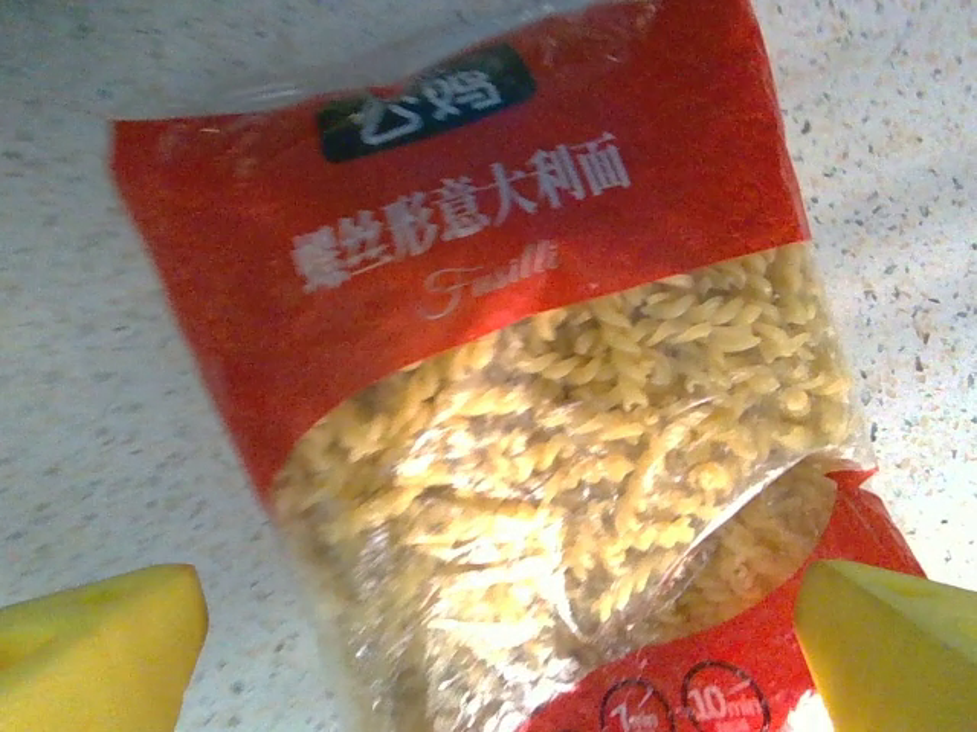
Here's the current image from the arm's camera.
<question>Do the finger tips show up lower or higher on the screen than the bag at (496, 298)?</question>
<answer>lower</answer>
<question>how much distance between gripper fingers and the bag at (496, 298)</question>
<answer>6.0 centimetres</answer>
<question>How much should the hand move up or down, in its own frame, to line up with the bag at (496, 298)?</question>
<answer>up 3.1 centimetres</answer>
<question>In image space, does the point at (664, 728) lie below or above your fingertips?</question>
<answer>below</answer>
